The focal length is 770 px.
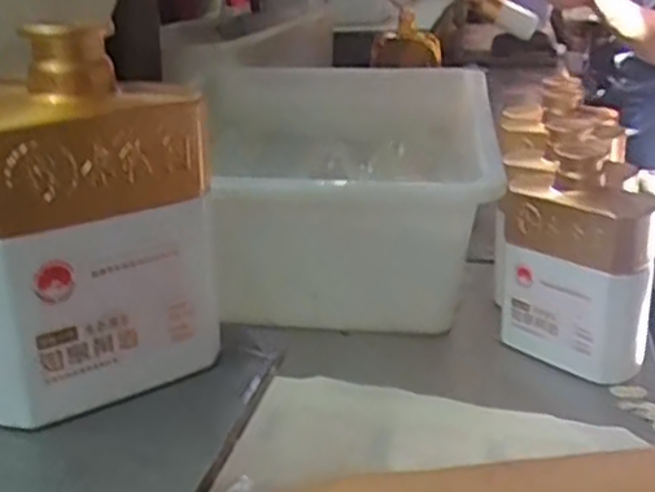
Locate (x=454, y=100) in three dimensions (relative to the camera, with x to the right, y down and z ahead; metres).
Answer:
(0.157, -0.179, 0.957)

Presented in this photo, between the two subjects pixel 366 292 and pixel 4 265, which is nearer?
pixel 4 265

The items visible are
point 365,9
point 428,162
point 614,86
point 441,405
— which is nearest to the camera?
point 441,405

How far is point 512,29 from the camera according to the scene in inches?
71.42

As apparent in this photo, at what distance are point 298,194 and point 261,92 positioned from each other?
0.609 m

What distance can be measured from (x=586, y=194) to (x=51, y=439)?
0.387m

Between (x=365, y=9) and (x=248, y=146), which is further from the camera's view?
(x=365, y=9)

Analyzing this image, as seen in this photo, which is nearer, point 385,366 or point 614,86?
point 385,366

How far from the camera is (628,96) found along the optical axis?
5.988 ft

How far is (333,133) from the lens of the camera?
1.157 metres

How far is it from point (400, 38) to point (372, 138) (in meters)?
0.190

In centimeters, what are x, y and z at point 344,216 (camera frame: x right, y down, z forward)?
(1.3, -2.3, 61.0)

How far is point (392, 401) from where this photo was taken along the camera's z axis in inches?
21.87

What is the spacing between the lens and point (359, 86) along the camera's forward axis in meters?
1.071

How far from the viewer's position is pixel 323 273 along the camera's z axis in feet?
2.089

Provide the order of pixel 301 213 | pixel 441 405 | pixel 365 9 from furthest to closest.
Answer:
pixel 365 9 → pixel 301 213 → pixel 441 405

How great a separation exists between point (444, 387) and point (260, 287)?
18.4 centimetres

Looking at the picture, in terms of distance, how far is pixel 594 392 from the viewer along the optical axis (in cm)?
57.6

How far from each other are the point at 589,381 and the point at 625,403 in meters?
0.033

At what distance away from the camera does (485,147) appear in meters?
0.643

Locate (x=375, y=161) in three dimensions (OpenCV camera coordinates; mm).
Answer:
(71, -124, 1145)

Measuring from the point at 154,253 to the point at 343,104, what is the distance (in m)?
0.800

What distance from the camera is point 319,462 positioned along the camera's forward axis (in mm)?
489
